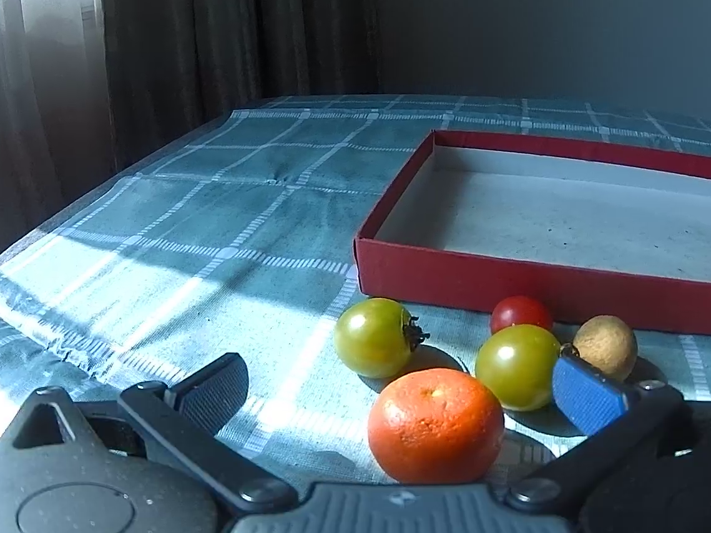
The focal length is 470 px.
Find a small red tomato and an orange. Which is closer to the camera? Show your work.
Small red tomato: at (515, 311), depth ≈ 19.6 cm
Orange: at (436, 424), depth ≈ 13.2 cm
Comparison: 13.2 < 19.6
Closer to the camera: orange
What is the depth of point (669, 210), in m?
0.311
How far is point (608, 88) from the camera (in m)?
1.075
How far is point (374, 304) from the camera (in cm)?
18.7
